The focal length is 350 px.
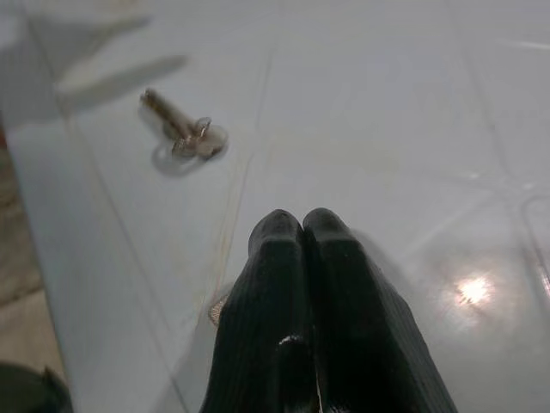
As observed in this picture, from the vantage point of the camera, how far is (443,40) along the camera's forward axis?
197 millimetres

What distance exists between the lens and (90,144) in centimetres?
15.6

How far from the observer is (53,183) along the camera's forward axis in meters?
0.14

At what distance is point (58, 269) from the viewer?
0.410ft

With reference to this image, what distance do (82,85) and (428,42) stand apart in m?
0.19

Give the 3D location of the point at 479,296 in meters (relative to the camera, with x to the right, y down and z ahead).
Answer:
(0.064, 0.029, 0.108)

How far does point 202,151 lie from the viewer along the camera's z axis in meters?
0.15

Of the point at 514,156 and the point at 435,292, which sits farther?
the point at 514,156

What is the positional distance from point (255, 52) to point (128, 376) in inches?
6.50

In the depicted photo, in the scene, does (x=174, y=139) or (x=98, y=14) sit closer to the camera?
(x=174, y=139)

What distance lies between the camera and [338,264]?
6.9cm

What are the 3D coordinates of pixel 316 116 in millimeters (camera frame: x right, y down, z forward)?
(20, -40, 162)

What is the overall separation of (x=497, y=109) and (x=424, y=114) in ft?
0.11

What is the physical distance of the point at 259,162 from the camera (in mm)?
146

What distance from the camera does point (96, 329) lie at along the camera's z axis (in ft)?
0.37

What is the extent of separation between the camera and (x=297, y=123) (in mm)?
159

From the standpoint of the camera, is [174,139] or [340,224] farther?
[174,139]

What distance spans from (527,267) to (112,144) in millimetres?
166

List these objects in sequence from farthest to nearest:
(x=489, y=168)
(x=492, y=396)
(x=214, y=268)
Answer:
(x=489, y=168), (x=214, y=268), (x=492, y=396)

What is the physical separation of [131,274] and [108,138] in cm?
6.9

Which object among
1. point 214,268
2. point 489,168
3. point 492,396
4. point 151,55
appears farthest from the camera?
point 151,55

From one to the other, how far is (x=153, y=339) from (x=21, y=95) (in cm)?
15.1

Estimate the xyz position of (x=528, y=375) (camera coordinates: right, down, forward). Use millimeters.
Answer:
(69, 47, 94)
